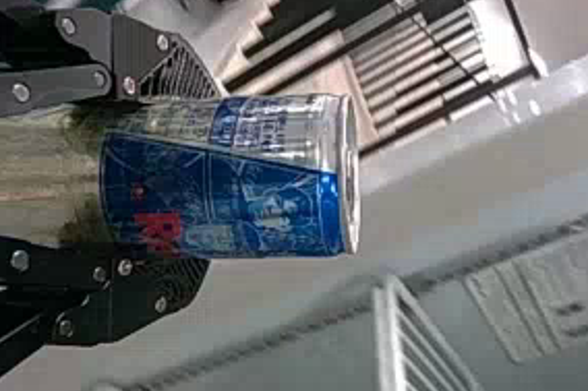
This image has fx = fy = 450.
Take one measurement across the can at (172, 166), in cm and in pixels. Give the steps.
True size ~ 4.6 cm
Opposite edges: (171, 105), (174, 256)
Size in pixels = sqrt((174 - 171)**2 + (256 - 105)**2) = 151 px
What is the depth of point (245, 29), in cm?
182.7
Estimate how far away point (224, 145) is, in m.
0.127
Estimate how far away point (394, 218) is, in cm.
29.8
